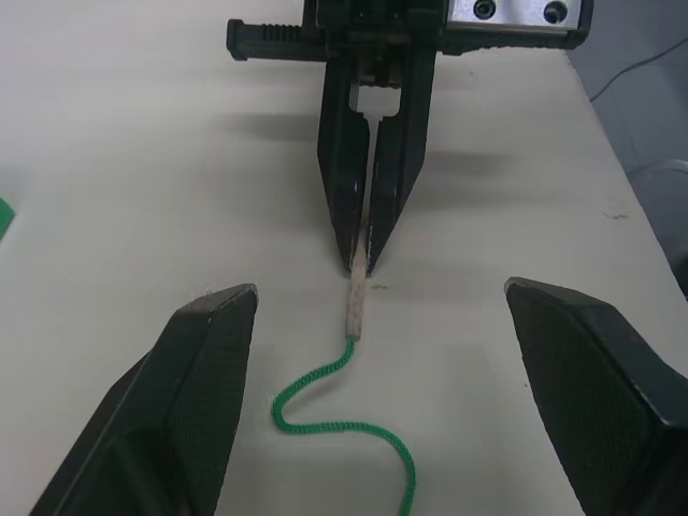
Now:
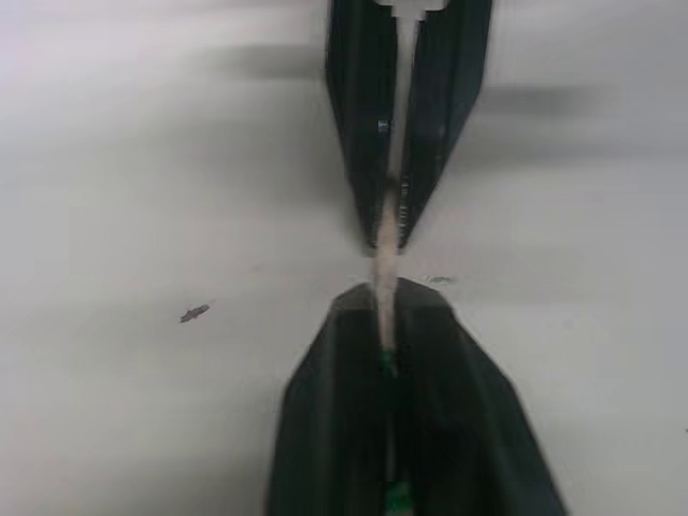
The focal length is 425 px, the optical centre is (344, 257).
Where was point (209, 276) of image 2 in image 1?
[224, 282]
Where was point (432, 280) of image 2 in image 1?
[385, 288]
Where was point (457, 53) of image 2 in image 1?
[402, 135]
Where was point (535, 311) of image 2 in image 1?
[456, 311]
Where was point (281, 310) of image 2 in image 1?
[276, 306]
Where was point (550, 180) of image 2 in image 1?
[475, 221]
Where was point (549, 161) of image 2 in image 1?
[475, 208]
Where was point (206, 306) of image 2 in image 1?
hidden
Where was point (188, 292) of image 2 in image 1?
[208, 293]
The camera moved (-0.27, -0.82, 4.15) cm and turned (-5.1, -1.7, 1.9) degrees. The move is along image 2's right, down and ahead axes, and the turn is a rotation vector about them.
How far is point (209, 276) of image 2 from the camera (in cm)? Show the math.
Match in image 1: (224, 282)
Lens distortion: small
Corrected for the turn = (224, 282) rotated by (5.1, 1.7, -1.9) degrees = (238, 248)
Shift in x = 238 - 209 = 29 px
Pixels from centre = 238 - 344 = -106 px
Depth = (focal length × move right - pixels from centre × move ahead) / shift = (425 × (-0.27) - (-106) × 4.15) / 29 = (-114.75 - (-439.9)) / 29 = 325.15 / 29 = 11.2 cm
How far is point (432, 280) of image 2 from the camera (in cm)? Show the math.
Match in image 1: (385, 288)
Lens distortion: small
Corrected for the turn = (385, 288) rotated by (5.1, 1.7, -1.9) degrees = (398, 249)
Shift in x = 398 - 432 = -34 px
Pixels from centre = 398 - 344 = 54 px
Depth = (focal length × move right - pixels from centre × move ahead) / shift = (425 × (-0.27) - 54 × 4.15) / (-34) = (-114.75 - 224.1) / (-34) = -338.85 / (-34) = 10.0 cm
